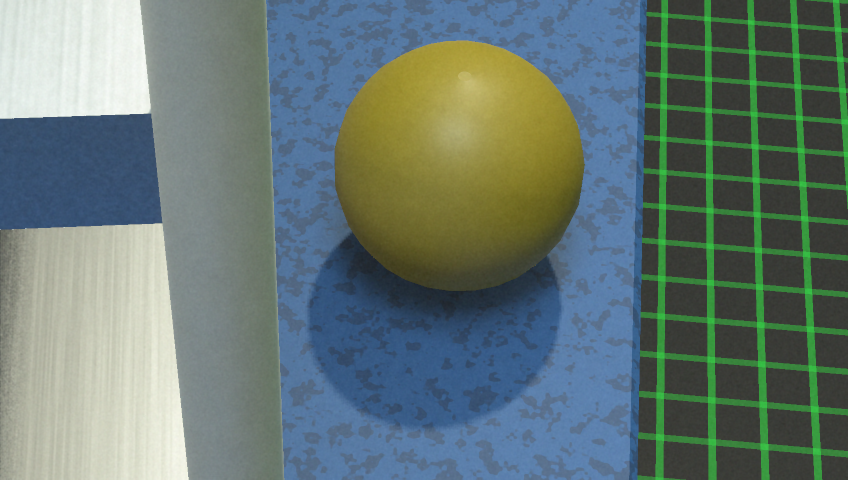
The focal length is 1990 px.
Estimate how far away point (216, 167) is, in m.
0.201
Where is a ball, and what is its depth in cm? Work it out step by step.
Pixel: (459, 166)
Opposite edges: (335, 166), (584, 166)
Size in pixels = 584 - 335 = 249 px
Real size ~ 5.5 cm
Depth = focal length * real size / size in pixels = 1990 * 5.5 / 249 = 44.0 cm
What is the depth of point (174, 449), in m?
0.412
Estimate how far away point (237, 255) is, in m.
0.212
